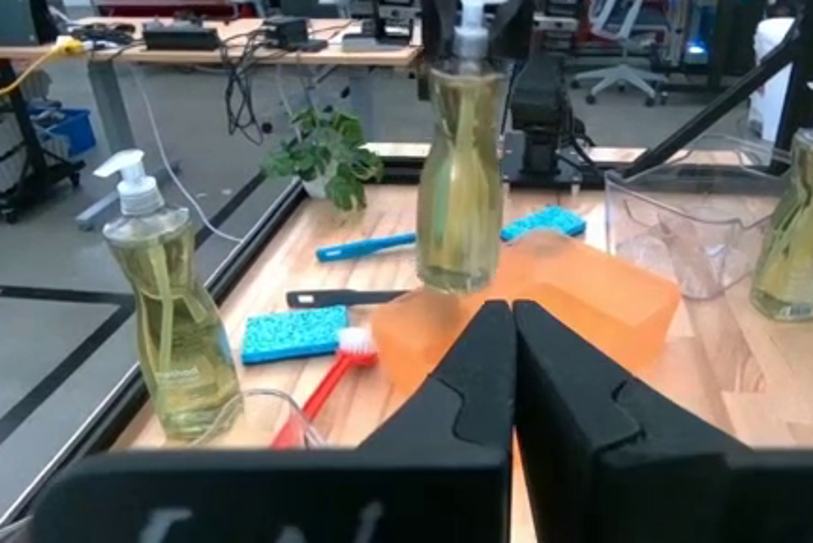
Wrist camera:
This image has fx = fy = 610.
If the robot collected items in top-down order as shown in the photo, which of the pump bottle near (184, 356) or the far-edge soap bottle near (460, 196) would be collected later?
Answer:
the pump bottle
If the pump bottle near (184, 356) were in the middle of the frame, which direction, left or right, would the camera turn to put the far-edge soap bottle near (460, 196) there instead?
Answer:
right
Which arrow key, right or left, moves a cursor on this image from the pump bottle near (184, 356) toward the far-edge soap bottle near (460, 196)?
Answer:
right
